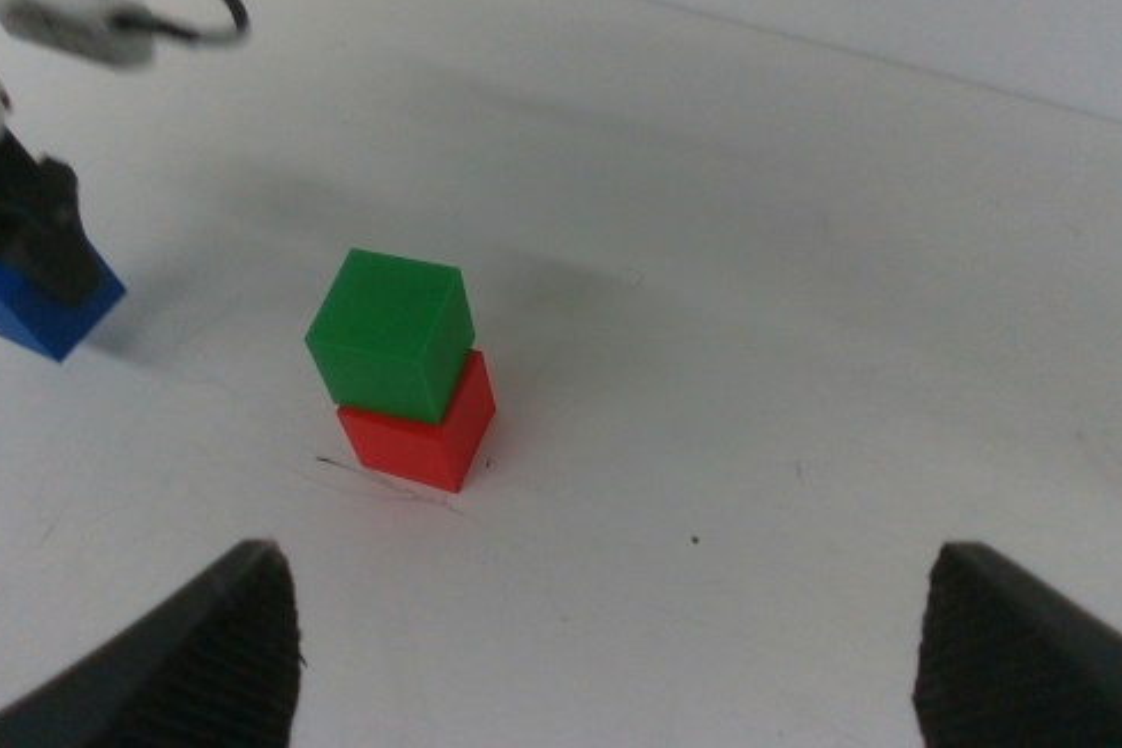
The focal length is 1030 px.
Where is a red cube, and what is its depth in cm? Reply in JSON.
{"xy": [423, 432], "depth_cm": 44.5}
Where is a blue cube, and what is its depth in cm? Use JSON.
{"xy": [35, 294], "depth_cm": 48.1}
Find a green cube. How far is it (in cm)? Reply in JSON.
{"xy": [391, 331], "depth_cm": 41.1}
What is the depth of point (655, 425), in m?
0.49
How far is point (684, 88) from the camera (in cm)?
63.3
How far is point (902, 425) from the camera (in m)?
0.48
